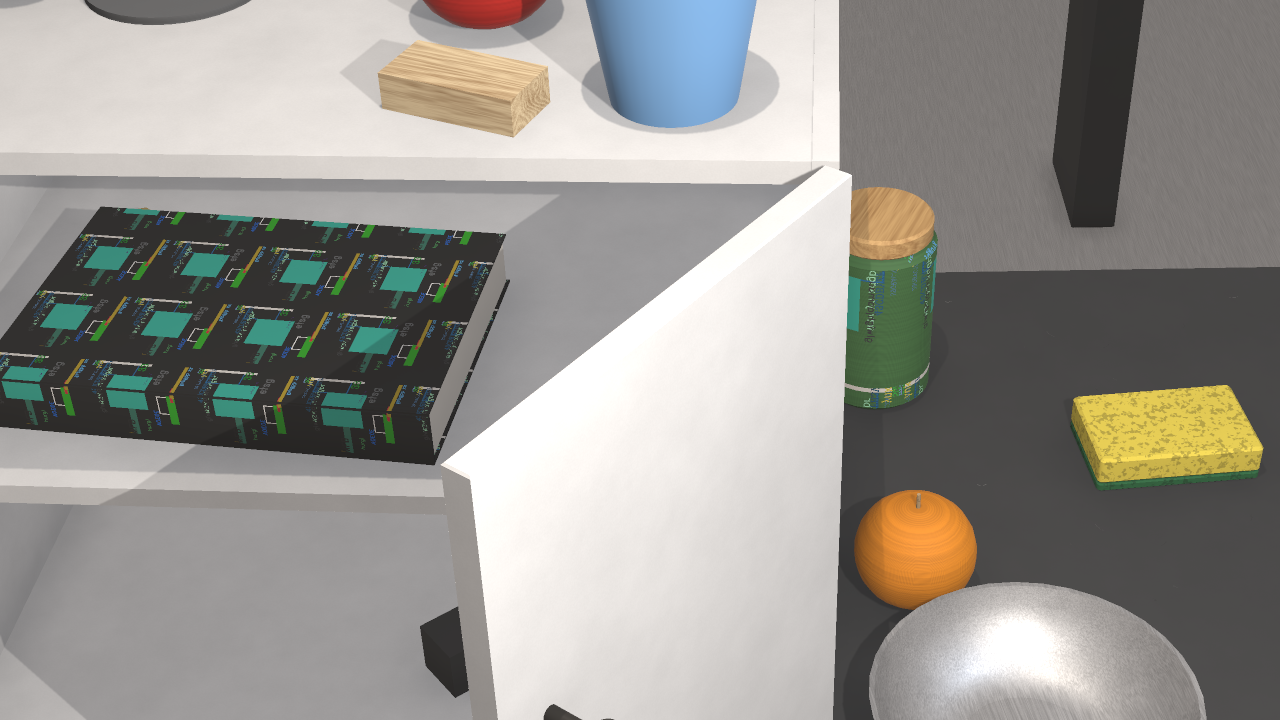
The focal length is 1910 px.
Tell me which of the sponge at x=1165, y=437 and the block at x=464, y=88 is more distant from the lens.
the sponge
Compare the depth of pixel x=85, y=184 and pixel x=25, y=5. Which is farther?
pixel x=85, y=184
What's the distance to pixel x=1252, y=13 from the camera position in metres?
about 3.49 m
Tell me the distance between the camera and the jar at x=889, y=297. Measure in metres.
about 1.27 m
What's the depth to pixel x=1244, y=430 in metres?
about 1.26 m
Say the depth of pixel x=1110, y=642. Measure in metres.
about 1.11 m
